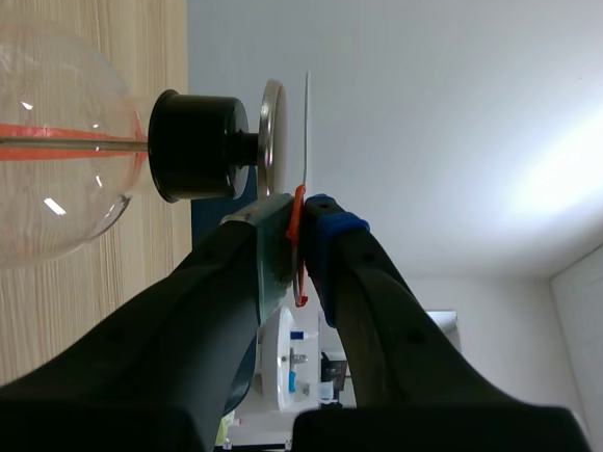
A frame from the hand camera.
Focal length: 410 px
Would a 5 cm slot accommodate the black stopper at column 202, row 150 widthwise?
yes

